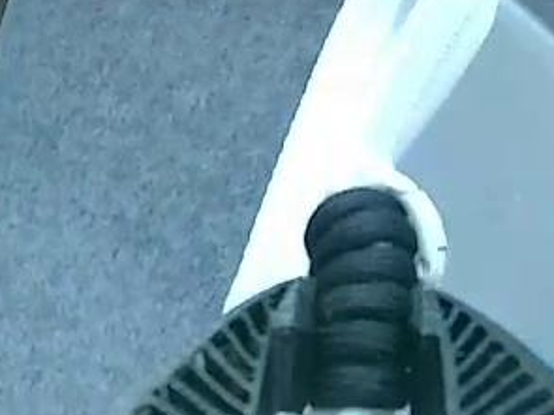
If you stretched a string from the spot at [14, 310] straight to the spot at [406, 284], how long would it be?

0.459 m

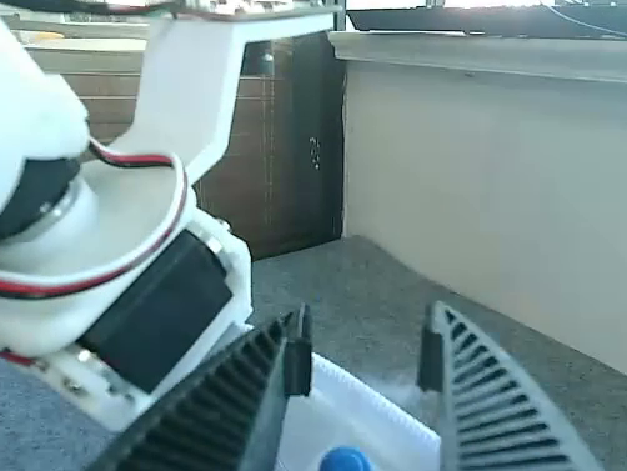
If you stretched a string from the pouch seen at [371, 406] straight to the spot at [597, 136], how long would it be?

0.344 m

